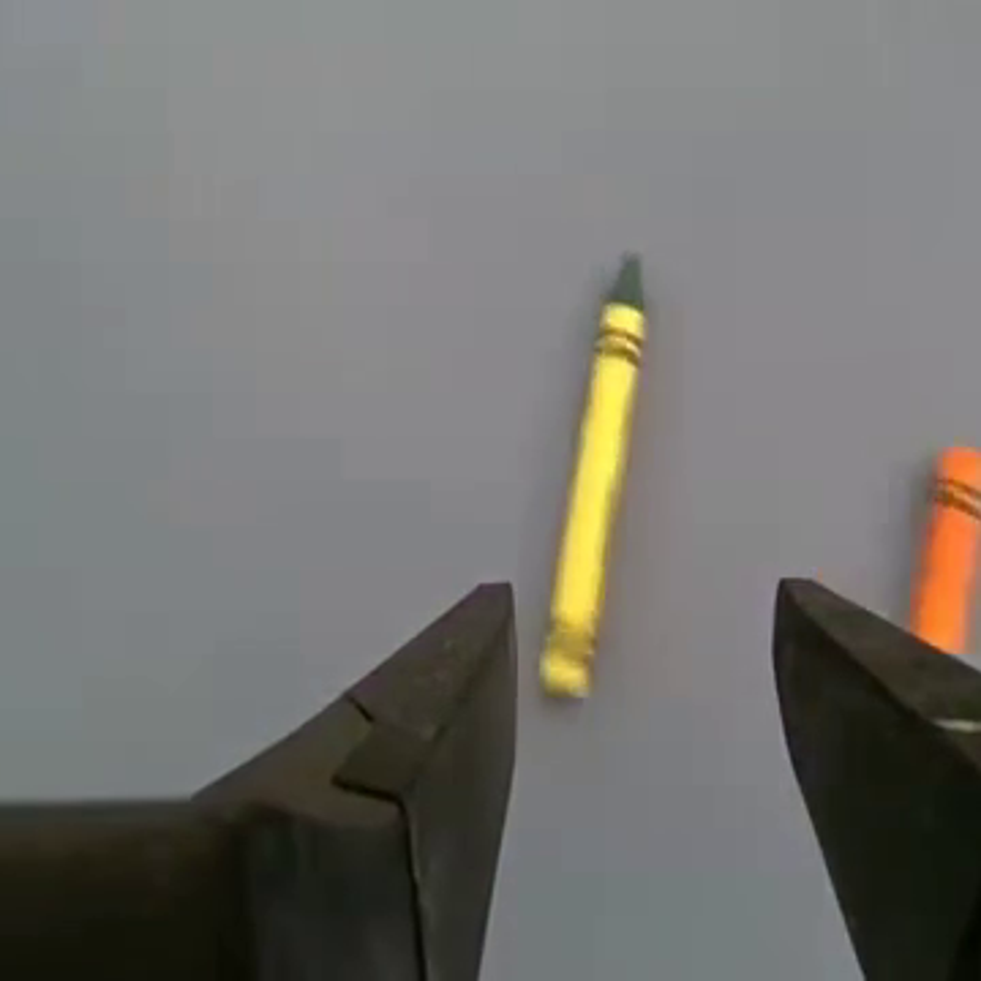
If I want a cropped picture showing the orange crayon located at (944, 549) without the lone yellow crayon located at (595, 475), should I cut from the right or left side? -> left
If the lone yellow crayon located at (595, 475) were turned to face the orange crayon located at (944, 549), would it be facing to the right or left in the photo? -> right
